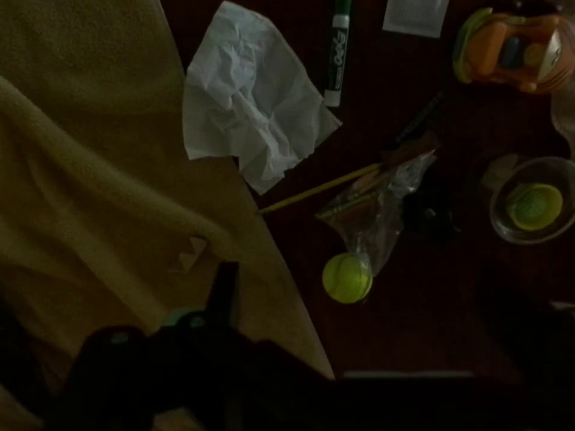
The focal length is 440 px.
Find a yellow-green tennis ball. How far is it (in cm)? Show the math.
Position in the image: (346, 278)
Endpoints: (331, 258), (362, 299)
Apparent span = √((362 − 331)² + (299 − 258)²) = 51 px
Physical span ≈ 6.3 cm
Depth = focal length × physical span / apparent span = 440 × 6.3 / 51 = 54.4 cm
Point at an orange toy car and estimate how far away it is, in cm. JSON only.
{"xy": [520, 51], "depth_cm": 43.1}
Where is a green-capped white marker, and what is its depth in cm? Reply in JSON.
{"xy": [338, 60], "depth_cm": 47.1}
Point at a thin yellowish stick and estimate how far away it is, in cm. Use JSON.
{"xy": [319, 188], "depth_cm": 54.4}
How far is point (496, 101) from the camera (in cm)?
50.4
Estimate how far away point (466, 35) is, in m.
0.45
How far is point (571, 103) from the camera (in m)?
0.50
